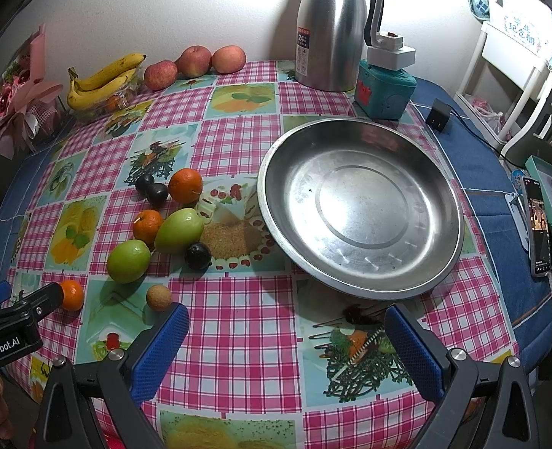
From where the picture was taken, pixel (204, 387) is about 0.15 m away.
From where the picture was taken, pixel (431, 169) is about 0.24 m away.
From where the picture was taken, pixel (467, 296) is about 0.18 m away.
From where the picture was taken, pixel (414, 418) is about 0.12 m away.
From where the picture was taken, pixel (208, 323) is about 0.19 m away.
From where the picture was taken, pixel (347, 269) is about 0.21 m away.
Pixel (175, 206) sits 0.25 m from the camera.
